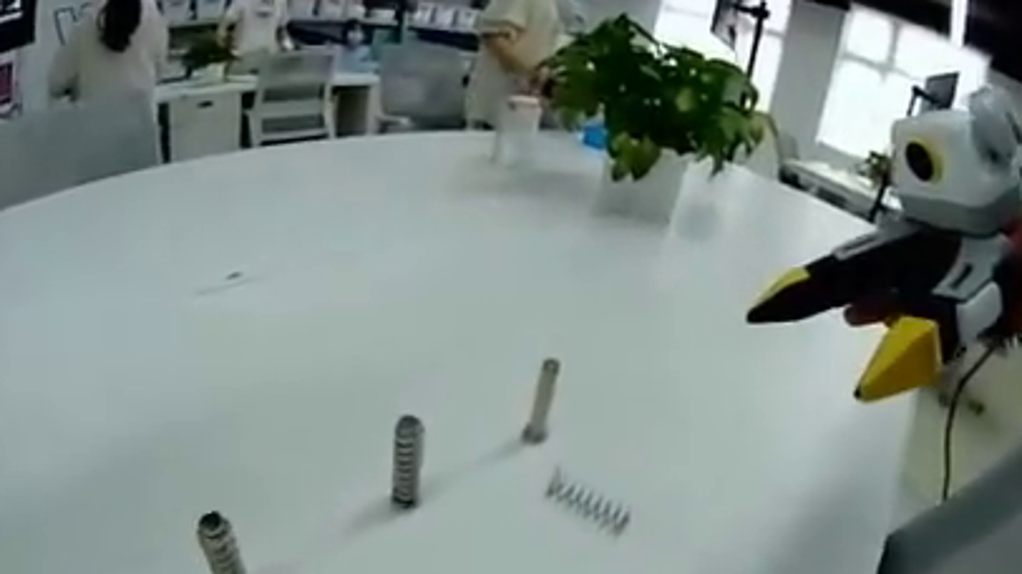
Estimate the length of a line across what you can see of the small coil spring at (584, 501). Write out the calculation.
Real span: about 5.5 cm
Endpoints: (548, 481), (627, 525)
Span in the image = sqrt((627 - 548)^2 + (525 - 481)^2) = 90 px
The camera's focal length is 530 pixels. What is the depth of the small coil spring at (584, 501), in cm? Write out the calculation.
Depth = focal length * real span / span in the image = 530 * 5.5 / 90 = 32.4 cm
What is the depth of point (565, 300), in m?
0.53
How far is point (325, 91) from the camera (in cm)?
260.0
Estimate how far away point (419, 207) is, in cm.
72.1
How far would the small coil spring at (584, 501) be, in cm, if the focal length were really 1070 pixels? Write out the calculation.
Depth = focal length * real span / span in the image = 1070 * 5.5 / 90 = 65.4 cm
